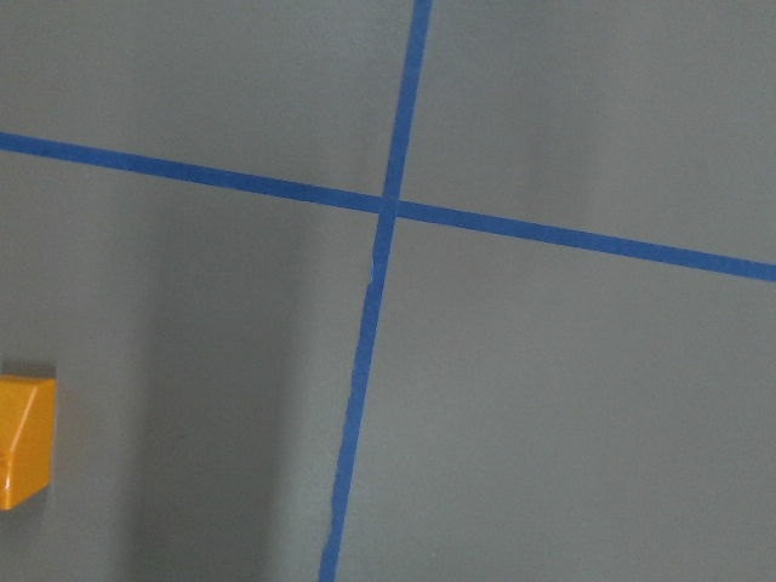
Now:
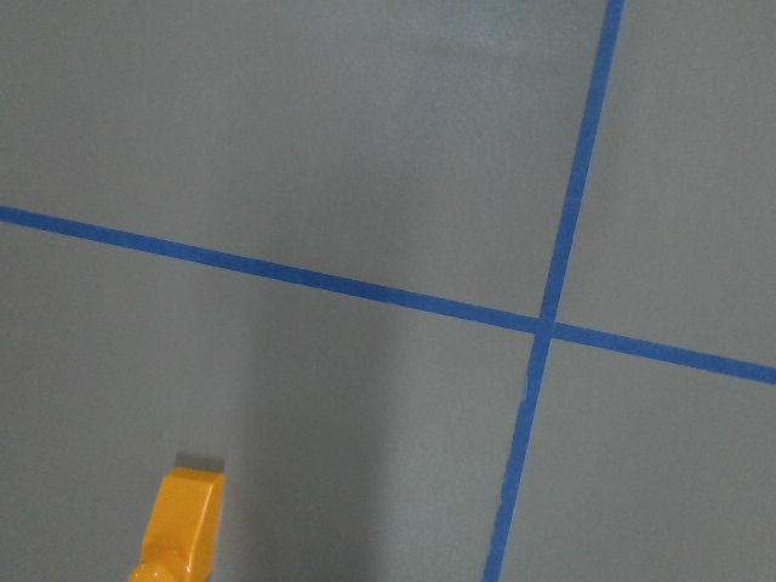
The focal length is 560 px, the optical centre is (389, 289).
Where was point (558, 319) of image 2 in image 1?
[401, 197]
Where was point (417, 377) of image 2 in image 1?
[259, 265]
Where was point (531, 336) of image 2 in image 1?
[376, 216]
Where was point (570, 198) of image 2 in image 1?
[409, 69]
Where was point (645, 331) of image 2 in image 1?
[490, 207]
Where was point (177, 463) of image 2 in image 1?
[4, 371]
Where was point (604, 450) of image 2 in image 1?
[453, 330]
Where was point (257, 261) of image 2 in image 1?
[77, 147]
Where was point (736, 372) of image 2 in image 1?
[581, 245]
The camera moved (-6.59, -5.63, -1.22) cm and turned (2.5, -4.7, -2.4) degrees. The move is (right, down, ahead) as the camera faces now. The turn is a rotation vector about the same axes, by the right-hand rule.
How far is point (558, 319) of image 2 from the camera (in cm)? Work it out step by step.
Same point in image 1: (401, 197)
Lens distortion: small
With the camera's turn undone = (401, 197) rotated by (-2.5, 4.7, 2.4) degrees = (450, 223)
Disparity in x = 450 - 558 = -108 px
Pixels from centre = 450 - 389 = 61 px
Depth = (focal length * move right - pixels from centre * move ahead) / disparity = (560 * (-6.59) - 61 * (-1.22)) / (-108) = (-3690.4 - (-74.42)) / (-108) = -3615.98 / (-108) = 33.5 cm
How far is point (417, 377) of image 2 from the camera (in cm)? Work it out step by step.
Same point in image 1: (259, 265)
Lens distortion: small
With the camera's turn undone = (259, 265) rotated by (-2.5, 4.7, 2.4) degrees = (307, 285)
Disparity in x = 307 - 417 = -110 px
Pixels from centre = 307 - 389 = -82 px
Depth = (focal length * move right - pixels from centre * move ahead) / disparity = (560 * (-6.59) - (-82) * (-1.22)) / (-110) = (-3690.4 - 100.04) / (-110) = -3790.44 / (-110) = 34.5 cm
